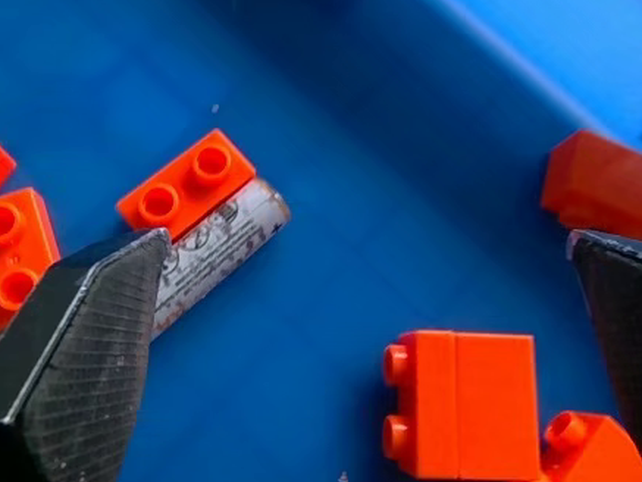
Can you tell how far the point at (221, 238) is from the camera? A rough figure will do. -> About 14 centimetres.
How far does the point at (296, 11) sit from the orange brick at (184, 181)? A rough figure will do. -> About 7 centimetres.
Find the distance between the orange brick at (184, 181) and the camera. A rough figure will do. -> About 14 centimetres.
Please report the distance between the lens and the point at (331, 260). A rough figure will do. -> About 16 centimetres.
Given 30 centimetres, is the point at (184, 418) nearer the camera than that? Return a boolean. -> True
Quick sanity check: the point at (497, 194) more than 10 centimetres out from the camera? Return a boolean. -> True
